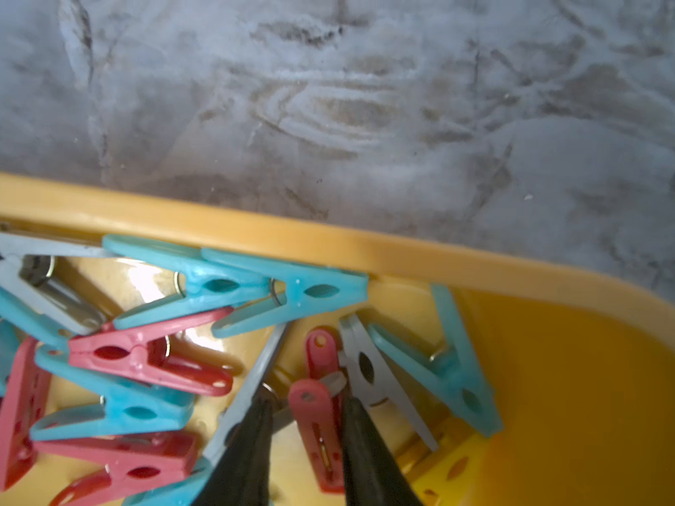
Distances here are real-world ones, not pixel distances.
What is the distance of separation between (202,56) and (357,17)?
0.057m

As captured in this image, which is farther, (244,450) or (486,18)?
(486,18)

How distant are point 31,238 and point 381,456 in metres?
0.122

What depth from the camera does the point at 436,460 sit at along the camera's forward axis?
0.108 m

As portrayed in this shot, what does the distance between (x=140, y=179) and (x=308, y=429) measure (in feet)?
0.338

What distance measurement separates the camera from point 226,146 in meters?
0.101

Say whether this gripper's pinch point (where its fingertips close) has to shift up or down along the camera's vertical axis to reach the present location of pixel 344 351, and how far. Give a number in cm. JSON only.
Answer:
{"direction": "up", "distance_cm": 1.7}

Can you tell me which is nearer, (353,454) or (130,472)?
(353,454)

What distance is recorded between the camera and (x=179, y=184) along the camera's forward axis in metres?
0.101

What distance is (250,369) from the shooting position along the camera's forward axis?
4.24 inches

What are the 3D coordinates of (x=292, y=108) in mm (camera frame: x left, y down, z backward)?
(17, -50, -103)

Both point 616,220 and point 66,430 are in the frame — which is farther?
point 616,220

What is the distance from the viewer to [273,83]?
101mm

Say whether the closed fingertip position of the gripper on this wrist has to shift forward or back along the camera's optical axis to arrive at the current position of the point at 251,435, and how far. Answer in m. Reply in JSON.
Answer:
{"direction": "back", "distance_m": 0.021}

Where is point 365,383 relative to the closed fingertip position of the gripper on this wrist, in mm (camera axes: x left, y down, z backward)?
(-19, -7, -8)

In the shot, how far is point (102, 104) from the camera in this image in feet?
0.309

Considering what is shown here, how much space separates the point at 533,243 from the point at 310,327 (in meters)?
0.093

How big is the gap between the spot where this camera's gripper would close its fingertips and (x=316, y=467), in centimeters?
2.0

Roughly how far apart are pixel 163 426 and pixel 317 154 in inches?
4.27

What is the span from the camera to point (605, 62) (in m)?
0.116

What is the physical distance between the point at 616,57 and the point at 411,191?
0.087 metres

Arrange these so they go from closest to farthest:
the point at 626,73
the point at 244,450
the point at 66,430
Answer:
the point at 244,450
the point at 66,430
the point at 626,73

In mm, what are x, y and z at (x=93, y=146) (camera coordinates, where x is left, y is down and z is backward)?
(90, -37, -95)

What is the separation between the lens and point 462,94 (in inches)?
4.35

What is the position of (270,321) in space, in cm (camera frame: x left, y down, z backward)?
(2.4, 2.2, -9.6)

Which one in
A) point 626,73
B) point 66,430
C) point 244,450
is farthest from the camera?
point 626,73

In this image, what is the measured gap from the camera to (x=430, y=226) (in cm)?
11.4
